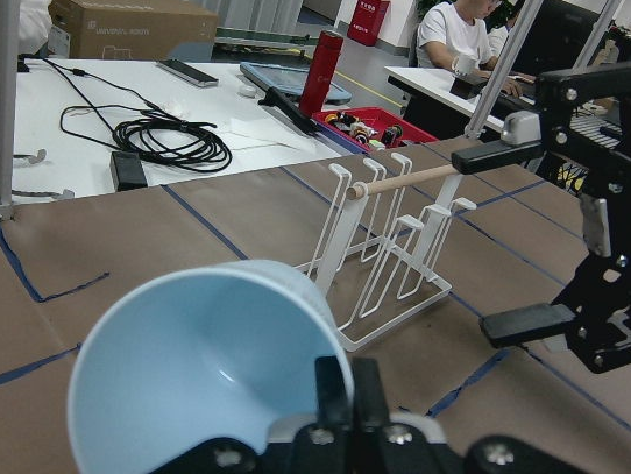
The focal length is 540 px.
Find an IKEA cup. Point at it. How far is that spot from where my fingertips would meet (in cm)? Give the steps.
Where the fingertips would meet: at (354, 390), depth: about 16.0 cm
IKEA cup: at (205, 354), depth: about 20.7 cm
Forward = object depth - fingertip depth = 20.7 - 16.0 = 4.7 cm
Right of the fingertips: about -5.3 cm
Down from the fingertips: about 0.3 cm
Straight-line distance = sqrt(forward^2 + right^2 + down^2) = sqrt(4.7^2 + (-5.3)^2 + 0.3^2) = 7.1 cm
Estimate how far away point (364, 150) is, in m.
1.293
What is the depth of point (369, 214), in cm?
89.4
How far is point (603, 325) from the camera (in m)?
0.275
